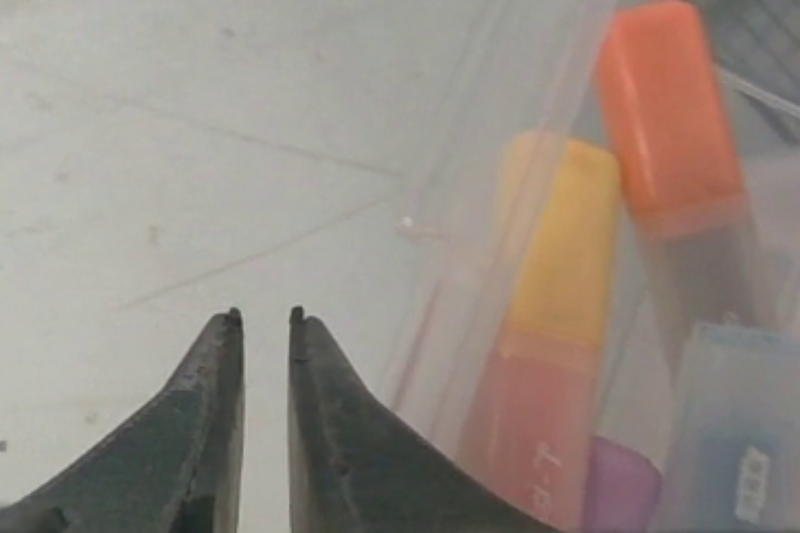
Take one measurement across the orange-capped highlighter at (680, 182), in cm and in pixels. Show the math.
Physical size: about 2.2 cm
Opposite edges: (626, 196), (739, 167)
Apparent size = sqrt((739 - 626)^2 + (196 - 167)^2) = 117 px
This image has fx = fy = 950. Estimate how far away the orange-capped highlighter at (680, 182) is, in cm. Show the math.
Distance = focal length * physical size / apparent size = 950 * 2.2 / 117 = 17.9 cm
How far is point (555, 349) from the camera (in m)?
0.169
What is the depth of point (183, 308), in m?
0.320
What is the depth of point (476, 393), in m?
0.167
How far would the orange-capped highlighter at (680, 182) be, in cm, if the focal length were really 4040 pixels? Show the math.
Distance = focal length * physical size / apparent size = 4040 * 2.2 / 117 = 76.0 cm
